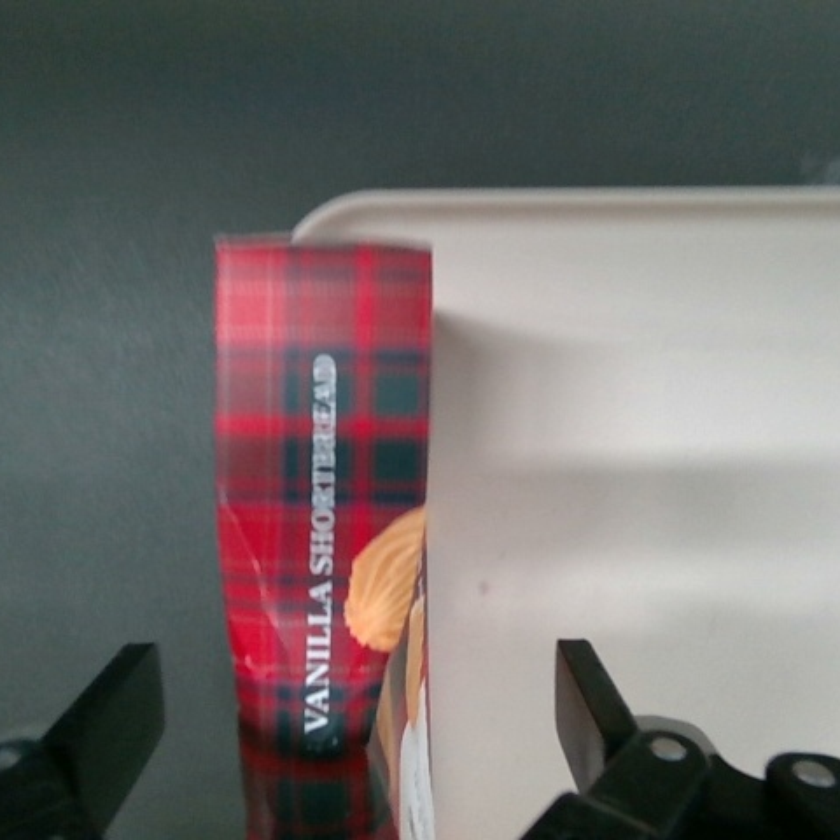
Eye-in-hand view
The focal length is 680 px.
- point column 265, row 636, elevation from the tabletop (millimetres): 115
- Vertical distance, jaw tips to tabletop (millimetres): 75
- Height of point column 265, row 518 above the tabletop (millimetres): 116
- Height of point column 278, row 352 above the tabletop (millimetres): 115
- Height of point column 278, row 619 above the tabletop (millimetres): 116
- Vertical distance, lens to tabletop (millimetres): 237
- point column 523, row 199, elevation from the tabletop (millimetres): 0
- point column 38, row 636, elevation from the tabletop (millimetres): 0
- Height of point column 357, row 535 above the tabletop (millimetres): 115
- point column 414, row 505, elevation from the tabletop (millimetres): 113
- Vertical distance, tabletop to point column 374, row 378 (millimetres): 114
